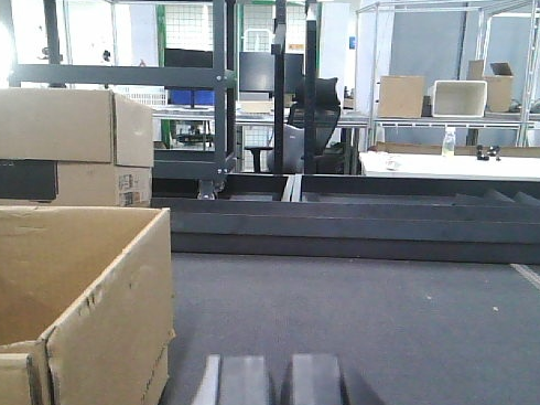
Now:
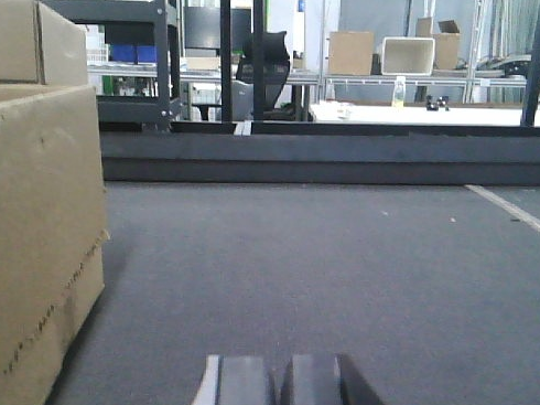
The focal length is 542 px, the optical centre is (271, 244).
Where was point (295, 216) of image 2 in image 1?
[342, 299]
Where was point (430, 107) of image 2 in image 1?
[480, 157]
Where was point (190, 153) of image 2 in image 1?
[244, 229]
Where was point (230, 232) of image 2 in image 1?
[281, 316]
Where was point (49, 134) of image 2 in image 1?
[135, 277]
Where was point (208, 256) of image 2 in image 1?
[260, 344]
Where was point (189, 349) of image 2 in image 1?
out of view
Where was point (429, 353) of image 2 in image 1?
out of view
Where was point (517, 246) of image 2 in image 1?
out of view
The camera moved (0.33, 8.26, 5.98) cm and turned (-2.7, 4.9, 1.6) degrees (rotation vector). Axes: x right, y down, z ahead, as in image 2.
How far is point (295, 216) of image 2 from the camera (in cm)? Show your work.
In image 1: (342, 299)
Lens distortion: small
Without the rotation = (342, 299) rotated by (2.7, -4.9, -1.6) degrees = (296, 272)
Parallax in y = 272 - 216 = 56 px
Pixels from centre = 272 - 244 = 28 px
Depth = (focal length * move down - pixels from centre * move ahead) / parallax = (542 * 8.26 - 28 * 5.98) / 56 = (4476.92 - 167.44) / 56 = 4309.48 / 56 = 77.0 cm
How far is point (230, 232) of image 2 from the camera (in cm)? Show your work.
In image 1: (281, 316)
Lens distortion: small
Without the rotation = (281, 316) rotated by (2.7, -4.9, -1.6) degrees = (236, 291)
Parallax in y = 291 - 232 = 59 px
Pixels from centre = 291 - 244 = 47 px
Depth = (focal length * move down - pixels from centre * move ahead) / parallax = (542 * 8.26 - 47 * 5.98) / 59 = (4476.92 - 281.06) / 59 = 4195.86 / 59 = 71.1 cm
